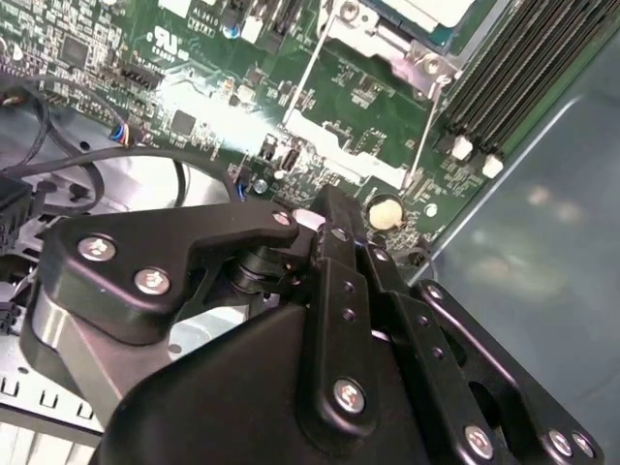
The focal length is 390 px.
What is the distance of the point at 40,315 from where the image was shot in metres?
0.07

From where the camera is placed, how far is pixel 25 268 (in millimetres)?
189

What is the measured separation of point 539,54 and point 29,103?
10.59 inches

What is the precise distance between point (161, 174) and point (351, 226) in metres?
0.14

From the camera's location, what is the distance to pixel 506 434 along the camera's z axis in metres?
0.09

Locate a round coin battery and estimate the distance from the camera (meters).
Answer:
(386,210), 0.224 meters

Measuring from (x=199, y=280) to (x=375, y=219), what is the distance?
0.474 feet

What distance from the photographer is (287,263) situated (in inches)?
4.51

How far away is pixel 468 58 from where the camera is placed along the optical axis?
7.26 inches

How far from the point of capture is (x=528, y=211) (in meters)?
0.20

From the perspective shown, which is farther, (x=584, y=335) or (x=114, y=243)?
(x=584, y=335)

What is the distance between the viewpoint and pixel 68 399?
196 mm

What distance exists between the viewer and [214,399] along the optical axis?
2.37 inches

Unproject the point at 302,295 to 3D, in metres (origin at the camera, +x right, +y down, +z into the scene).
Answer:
(-0.002, 0.018, 0.103)

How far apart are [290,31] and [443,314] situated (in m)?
0.14

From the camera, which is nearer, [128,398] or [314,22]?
[128,398]

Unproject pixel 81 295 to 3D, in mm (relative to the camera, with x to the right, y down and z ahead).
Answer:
(-40, 12, 67)

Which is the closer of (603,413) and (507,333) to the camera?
(507,333)
